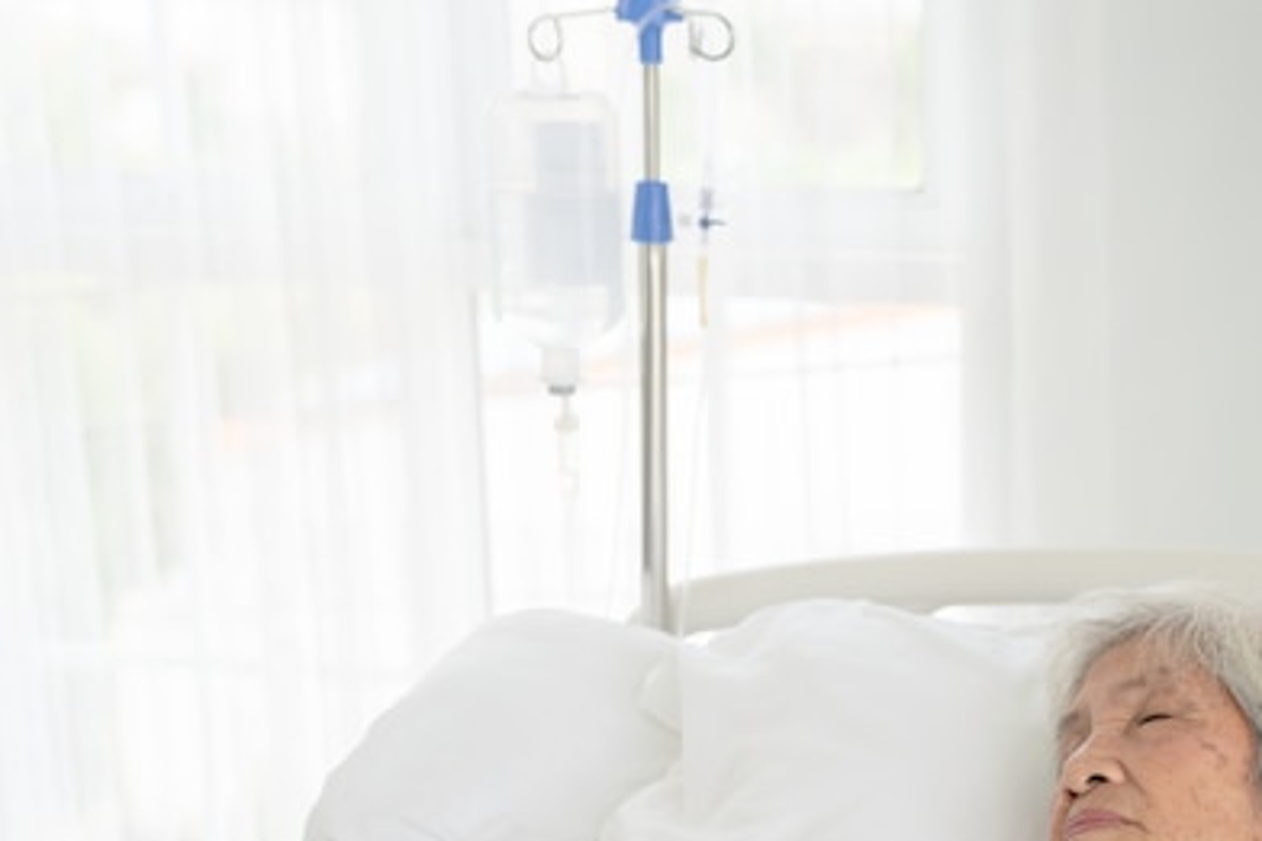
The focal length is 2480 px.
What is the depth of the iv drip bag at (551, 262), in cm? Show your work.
Endpoints: (560, 91), (560, 396)
True size: about 30.4 cm
Size in pixels = 396 - 91 = 305 px
Distance from the camera = focal length * true size / size in pixels = 2480 * 30.4 / 305 = 247.2 cm
